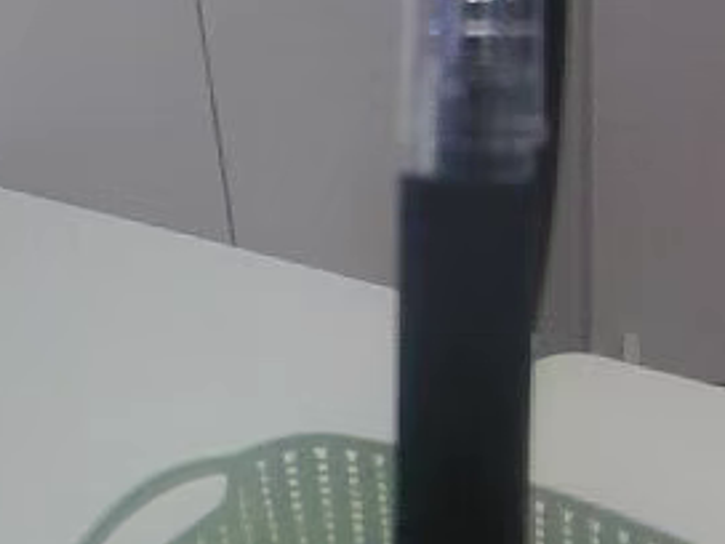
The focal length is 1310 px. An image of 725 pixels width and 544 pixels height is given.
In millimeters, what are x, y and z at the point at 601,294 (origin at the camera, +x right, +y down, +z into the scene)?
(363, 34, 1978)

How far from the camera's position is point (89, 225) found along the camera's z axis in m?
0.962

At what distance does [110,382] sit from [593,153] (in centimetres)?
126.9

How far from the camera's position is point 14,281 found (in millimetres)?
879

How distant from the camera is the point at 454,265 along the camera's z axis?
92mm

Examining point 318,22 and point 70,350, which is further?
point 318,22

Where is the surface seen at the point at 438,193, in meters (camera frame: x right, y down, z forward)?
(0.005, -0.005, 0.090)

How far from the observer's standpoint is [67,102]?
1160 mm

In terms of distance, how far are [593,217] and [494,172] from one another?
186.9 centimetres

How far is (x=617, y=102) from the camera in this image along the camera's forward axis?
72.61 inches

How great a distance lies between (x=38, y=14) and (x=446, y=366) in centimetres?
108.1

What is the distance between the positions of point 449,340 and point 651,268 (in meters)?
1.883

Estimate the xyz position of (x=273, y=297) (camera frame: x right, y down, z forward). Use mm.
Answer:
(-56, 16, 824)

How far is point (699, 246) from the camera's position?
6.177 feet

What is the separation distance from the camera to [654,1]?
176.7 centimetres

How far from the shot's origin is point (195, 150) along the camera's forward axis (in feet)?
4.249

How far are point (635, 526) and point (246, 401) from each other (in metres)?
0.323

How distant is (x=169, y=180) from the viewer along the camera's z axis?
127.5 centimetres

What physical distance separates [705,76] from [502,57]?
1.769 m
